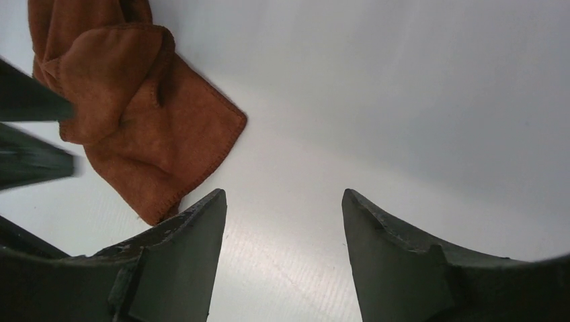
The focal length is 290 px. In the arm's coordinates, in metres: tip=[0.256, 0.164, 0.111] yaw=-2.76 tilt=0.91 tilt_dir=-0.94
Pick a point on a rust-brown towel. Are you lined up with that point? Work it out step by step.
Rust-brown towel: at (157, 127)
Where the gripper would land, going straight down: (322, 178)
Offset right in the image ≈ -0.163 m
Offset up in the image ≈ 0.048 m
Image right, in the arm's axes = (cos(yaw), sin(yaw)) = (cos(-2.76), sin(-2.76)) = (-0.928, -0.372)
Image up, in the arm's axes = (-sin(yaw), cos(yaw)) = (0.372, -0.928)
Move = offset right · image right + offset up · image up = -0.163 · (-0.928, -0.372) + 0.048 · (0.372, -0.928) = (0.169, 0.016) m
Goal = tip + move = (0.256, 0.164) + (0.169, 0.016) = (0.425, 0.180) m
Length of the move = √(0.169² + 0.016²) = 0.170 m
Lined up (within 0.02 m)? 0.170 ≥ 0.02, so no
